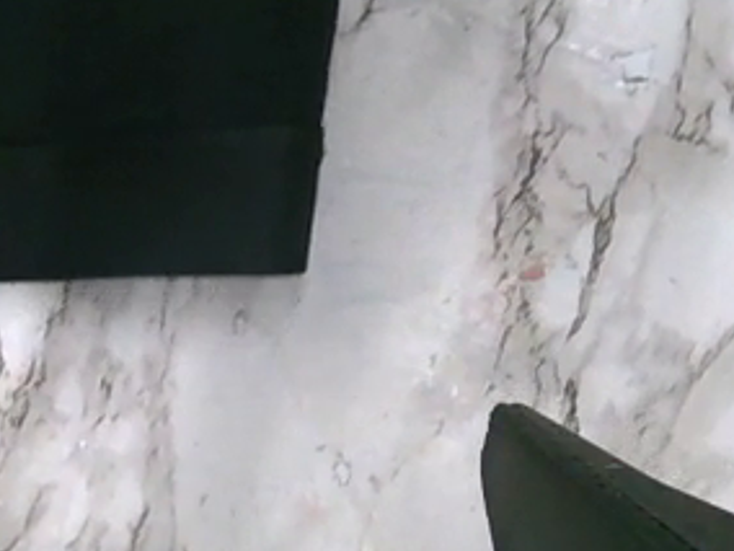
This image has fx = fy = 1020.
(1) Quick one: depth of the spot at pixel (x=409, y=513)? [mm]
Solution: 249 mm.
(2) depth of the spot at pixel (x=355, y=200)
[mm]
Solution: 234 mm.
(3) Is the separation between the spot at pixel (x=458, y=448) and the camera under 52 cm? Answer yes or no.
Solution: Yes.
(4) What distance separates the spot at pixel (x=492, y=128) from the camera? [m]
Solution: 0.235 m.
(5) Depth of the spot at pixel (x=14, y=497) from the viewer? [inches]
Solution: 9.3 in.
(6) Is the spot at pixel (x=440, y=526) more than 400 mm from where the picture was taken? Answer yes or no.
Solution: No.
